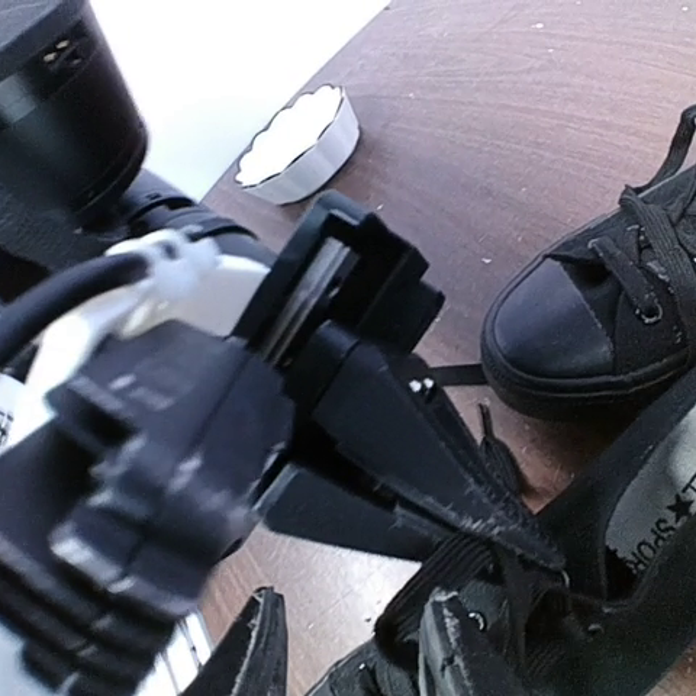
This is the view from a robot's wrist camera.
end effector tip to the shoe at (x=666, y=522) distance:
12 cm.
the printed insole z-depth:
14 cm.
left/right shift for the printed insole:
12 cm to the right.
